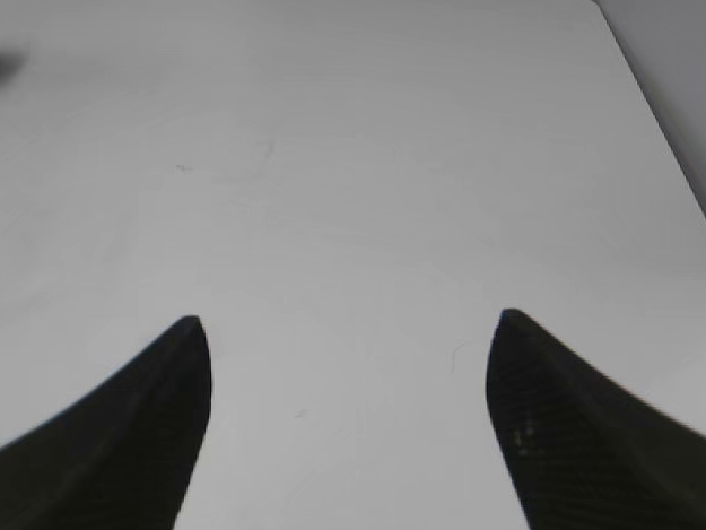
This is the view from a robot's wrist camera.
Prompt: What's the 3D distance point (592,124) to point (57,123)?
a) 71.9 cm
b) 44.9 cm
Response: b)

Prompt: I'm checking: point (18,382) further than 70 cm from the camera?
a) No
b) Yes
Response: a)

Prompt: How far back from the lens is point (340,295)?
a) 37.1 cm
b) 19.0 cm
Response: a)

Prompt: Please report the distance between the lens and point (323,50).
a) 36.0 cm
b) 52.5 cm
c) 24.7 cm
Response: b)

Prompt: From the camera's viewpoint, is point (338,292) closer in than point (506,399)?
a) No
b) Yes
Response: a)

